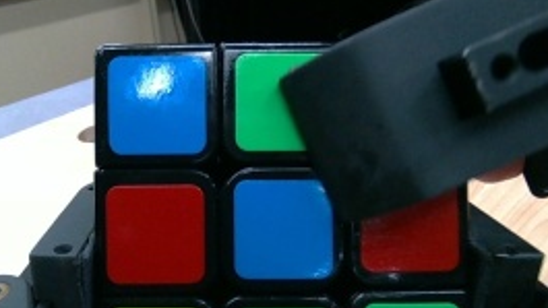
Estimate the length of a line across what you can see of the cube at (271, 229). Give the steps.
Physical size ≈ 5.9 cm
Edges: (96, 229), (466, 229)
Size in the image = 466 - 96 = 370 px
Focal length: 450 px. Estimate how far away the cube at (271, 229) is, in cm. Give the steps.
Distance from the camera = focal length · physical size / size in the image = 450 · 5.9 / 370 = 7.2 cm
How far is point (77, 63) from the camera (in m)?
1.70
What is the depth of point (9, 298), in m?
0.07
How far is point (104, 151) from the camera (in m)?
0.07
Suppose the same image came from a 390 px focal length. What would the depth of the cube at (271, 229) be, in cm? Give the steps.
Distance from the camera = focal length · physical size / size in the image = 390 · 5.9 / 370 = 6.2 cm
